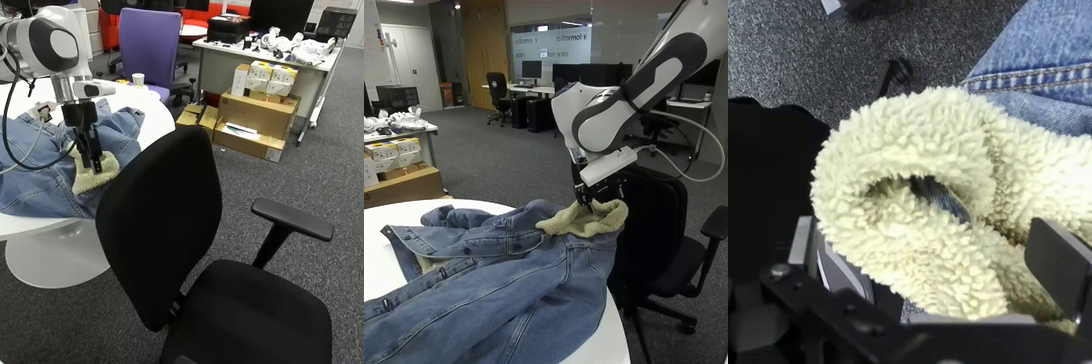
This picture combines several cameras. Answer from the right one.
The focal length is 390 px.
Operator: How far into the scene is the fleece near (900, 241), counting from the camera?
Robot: around 0.160 m
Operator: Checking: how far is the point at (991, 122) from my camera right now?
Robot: around 0.183 m
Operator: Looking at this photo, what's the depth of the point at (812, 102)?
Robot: around 1.121 m
